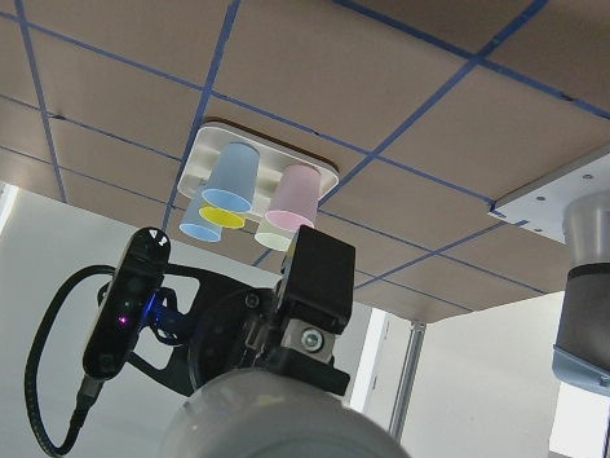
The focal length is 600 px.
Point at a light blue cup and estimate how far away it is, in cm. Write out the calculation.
Location: (231, 184)
Edges: (224, 209), (245, 144)
Size in the image = √((245 - 224)² + (209 - 144)²) = 68 px
Real size ≈ 10.0 cm
Depth = focal length · real size / size in the image = 600 · 10.0 / 68 = 88.2 cm
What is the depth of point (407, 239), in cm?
106.1
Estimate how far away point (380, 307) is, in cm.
152.8
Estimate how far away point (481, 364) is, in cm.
274.9
